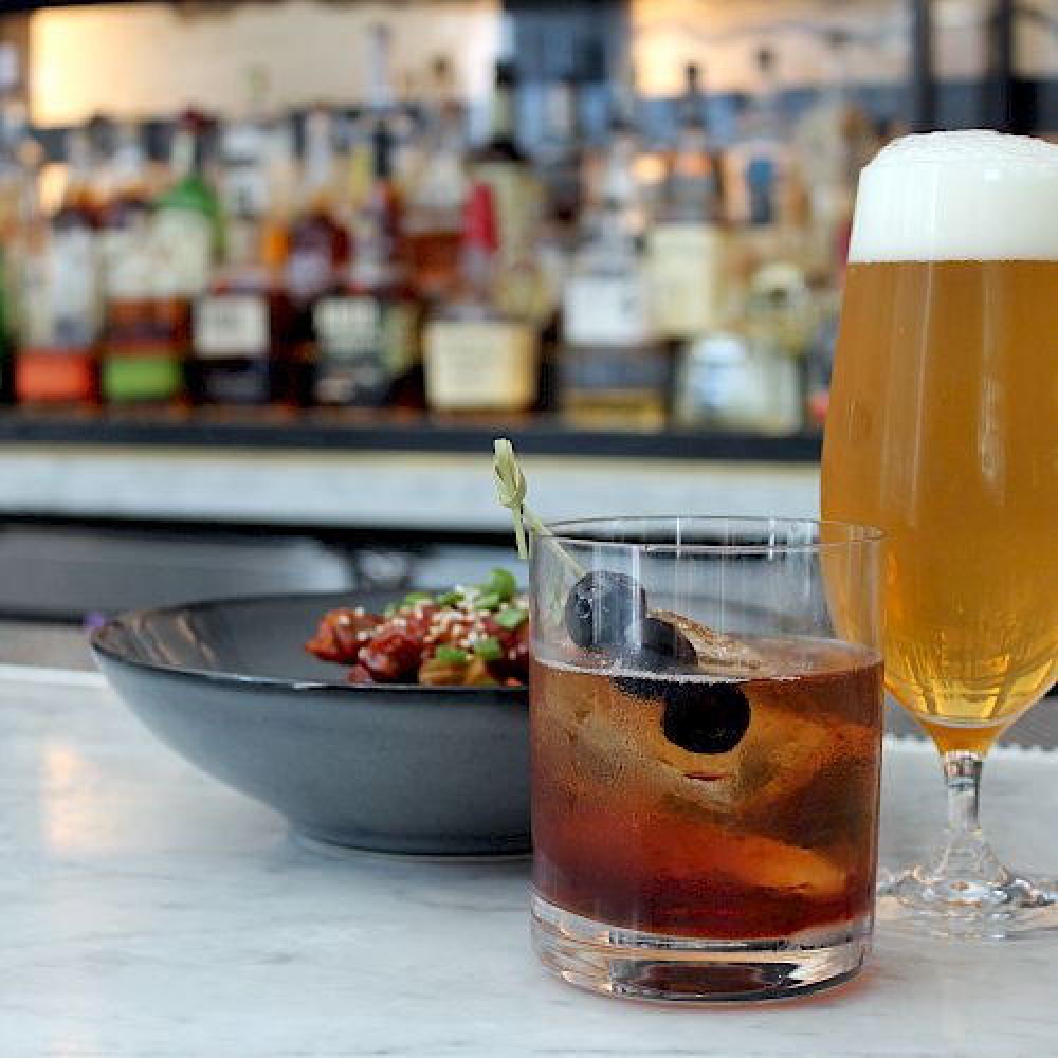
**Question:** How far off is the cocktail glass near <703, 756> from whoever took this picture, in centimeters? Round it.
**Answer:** 73

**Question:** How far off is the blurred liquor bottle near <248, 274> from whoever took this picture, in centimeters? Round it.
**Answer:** 236

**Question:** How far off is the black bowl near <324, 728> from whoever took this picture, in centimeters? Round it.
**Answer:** 82

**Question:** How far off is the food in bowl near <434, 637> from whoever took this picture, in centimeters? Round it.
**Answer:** 87

